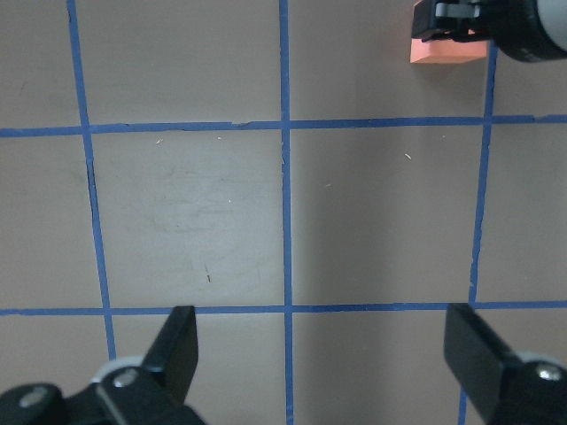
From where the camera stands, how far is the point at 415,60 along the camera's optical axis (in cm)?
46.7

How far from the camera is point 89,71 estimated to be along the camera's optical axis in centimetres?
48.2

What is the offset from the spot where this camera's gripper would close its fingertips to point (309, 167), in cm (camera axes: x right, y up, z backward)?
(1.1, 9.1, -34.5)

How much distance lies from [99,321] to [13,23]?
37.6cm

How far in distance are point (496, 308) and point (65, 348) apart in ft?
1.894

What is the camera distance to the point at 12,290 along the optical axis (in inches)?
21.32

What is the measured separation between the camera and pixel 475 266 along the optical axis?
0.529 metres

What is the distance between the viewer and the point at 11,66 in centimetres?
48.1

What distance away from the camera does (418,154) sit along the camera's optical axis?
49.9cm

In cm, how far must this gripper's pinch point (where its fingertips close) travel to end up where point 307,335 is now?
41.2

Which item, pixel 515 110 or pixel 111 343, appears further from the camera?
pixel 111 343

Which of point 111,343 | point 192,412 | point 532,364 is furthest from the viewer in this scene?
point 111,343

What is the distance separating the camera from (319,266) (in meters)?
0.530

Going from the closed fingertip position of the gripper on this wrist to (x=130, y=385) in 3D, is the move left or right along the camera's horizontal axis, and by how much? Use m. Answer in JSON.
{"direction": "left", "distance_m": 0.049}

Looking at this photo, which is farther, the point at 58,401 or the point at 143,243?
the point at 143,243

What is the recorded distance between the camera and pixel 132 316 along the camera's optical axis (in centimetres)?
54.8

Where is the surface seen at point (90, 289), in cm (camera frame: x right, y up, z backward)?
(-26.1, -10.3, -54.0)

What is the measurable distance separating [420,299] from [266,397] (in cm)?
25.0

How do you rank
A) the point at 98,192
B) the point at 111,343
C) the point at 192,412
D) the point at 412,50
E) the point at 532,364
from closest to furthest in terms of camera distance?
the point at 192,412, the point at 532,364, the point at 412,50, the point at 98,192, the point at 111,343

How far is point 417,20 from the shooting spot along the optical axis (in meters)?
0.351

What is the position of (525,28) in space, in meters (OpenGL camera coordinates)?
(0.150, 0.117, -0.264)

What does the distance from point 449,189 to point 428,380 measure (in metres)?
0.264

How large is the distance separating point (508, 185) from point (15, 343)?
2.214ft

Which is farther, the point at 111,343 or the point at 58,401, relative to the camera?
the point at 111,343

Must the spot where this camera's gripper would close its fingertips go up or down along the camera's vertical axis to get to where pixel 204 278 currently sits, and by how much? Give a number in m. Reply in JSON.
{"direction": "down", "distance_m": 0.048}

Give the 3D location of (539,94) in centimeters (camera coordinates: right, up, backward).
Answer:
(29.0, 13.7, -48.3)

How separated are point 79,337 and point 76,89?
12.69 inches
